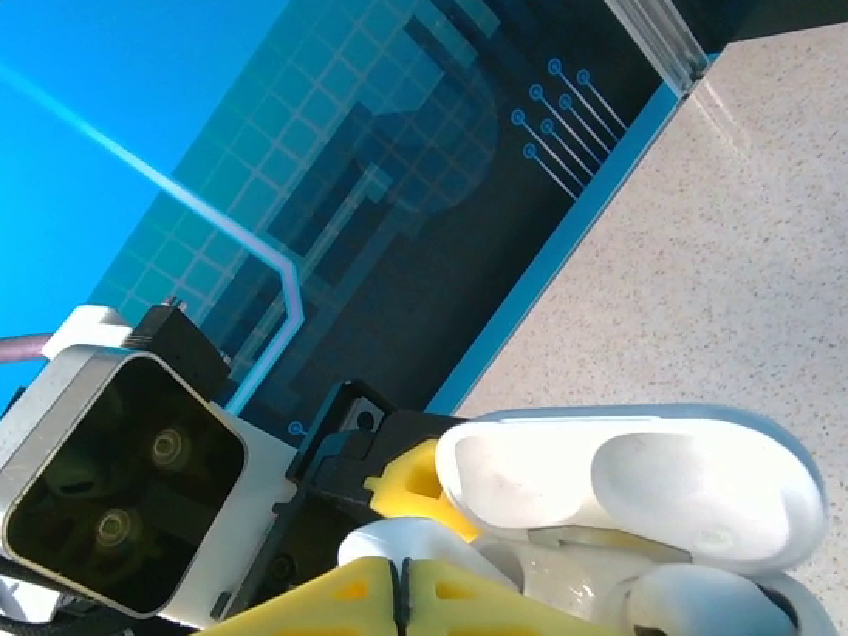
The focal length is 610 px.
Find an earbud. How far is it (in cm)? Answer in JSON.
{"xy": [709, 619], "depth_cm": 7.5}
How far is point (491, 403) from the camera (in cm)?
69.6
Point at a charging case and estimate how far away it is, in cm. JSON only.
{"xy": [605, 492], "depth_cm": 8.8}
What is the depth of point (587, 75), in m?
0.746
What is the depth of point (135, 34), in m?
0.572
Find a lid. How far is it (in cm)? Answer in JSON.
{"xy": [712, 483], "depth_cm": 8.0}
